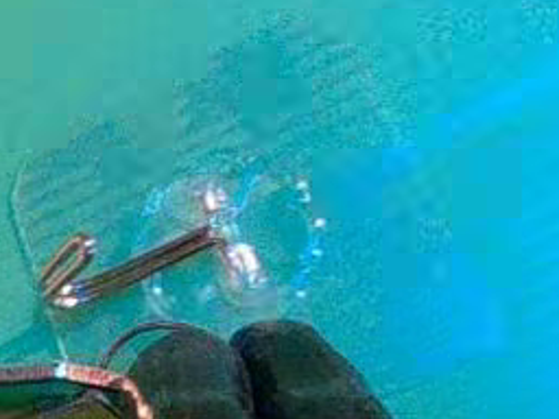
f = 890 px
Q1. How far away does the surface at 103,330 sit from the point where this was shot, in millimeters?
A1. 131

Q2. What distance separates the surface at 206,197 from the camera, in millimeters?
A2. 138

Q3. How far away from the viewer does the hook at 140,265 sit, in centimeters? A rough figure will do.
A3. 13

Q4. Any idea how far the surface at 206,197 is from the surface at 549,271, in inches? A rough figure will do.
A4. 2

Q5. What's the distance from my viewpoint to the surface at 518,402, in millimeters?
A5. 122

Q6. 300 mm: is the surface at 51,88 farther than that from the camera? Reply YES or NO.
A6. NO

